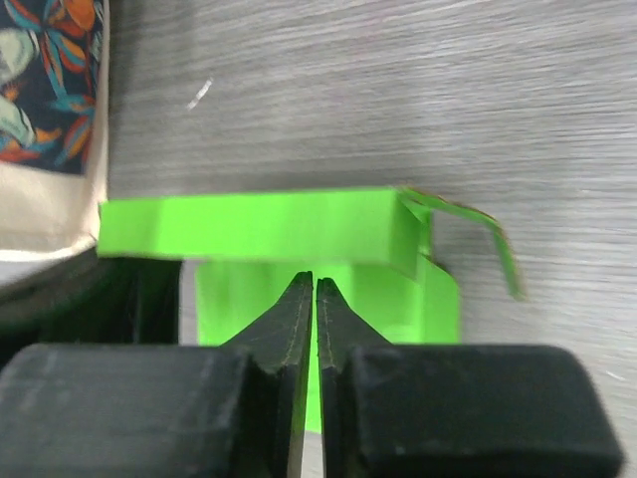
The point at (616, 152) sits 6.4 inches from the camera.
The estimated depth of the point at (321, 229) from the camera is 4.7 inches.
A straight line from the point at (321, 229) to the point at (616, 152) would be 5.3 inches long.
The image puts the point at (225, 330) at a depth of 8.3 inches.
